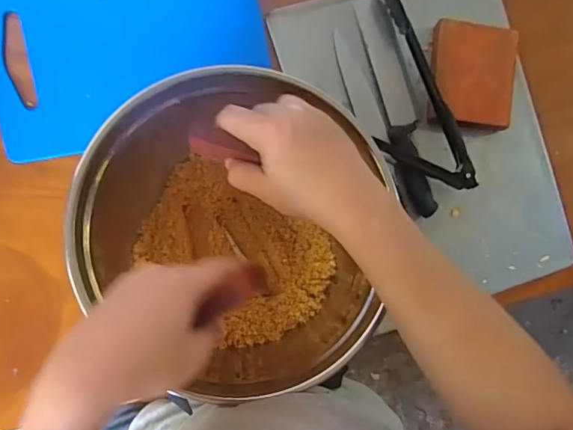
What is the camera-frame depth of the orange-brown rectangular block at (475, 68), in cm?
59.2
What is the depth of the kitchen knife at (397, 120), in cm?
58.4
